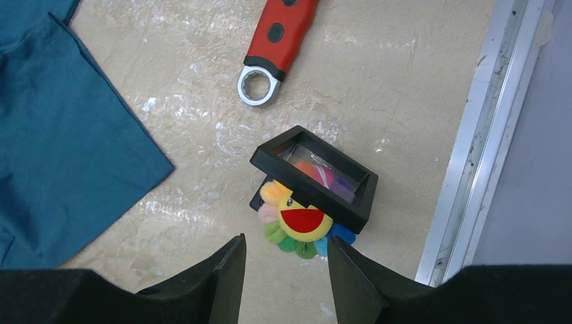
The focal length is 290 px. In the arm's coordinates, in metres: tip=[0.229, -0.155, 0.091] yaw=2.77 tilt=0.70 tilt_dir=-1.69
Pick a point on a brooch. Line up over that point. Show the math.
Brooch: pixel (301, 225)
Spot straight below the gripper: (304, 212)
Error right in the picture ≈ -0.002 m
Error up in the picture ≈ -0.009 m
Picture right, in the arm's axes = (cos(yaw), sin(yaw)) = (cos(2.77), sin(2.77)) = (-0.932, 0.363)
Picture up, in the arm's axes = (-sin(yaw), cos(yaw)) = (-0.363, -0.932)
Move = error right × picture right + error up × picture up = -0.002 × (-0.932, 0.363) + (-0.009) × (-0.363, -0.932) = (0.005, 0.008) m
Goal = tip + move = (0.229, -0.155) + (0.005, 0.008) = (0.234, -0.147) m
Length of the move = √(0.005² + 0.008²) = 0.009 m
Lined up before moving (within 0.02 m)? 0.009 < 0.02, so yes
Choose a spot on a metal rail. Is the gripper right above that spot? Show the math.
Metal rail: pixel (482, 135)
Spot straight below the gripper: (304, 212)
Error right in the picture ≈ 0.126 m
Error up in the picture ≈ 0.053 m
Picture right, in the arm's axes = (cos(yaw), sin(yaw)) = (cos(2.77), sin(2.77)) = (-0.932, 0.363)
Picture up, in the arm's axes = (-sin(yaw), cos(yaw)) = (-0.363, -0.932)
Move = error right × picture right + error up × picture up = 0.126 × (-0.932, 0.363) + 0.053 × (-0.363, -0.932) = (-0.137, -0.004) m
Goal = tip + move = (0.229, -0.155) + (-0.137, -0.004) = (0.092, -0.159) m
Length of the move = √((-0.137)² + (-0.004)²) = 0.137 m
Lined up (within 0.02 m)? 0.137 ≥ 0.02, so no
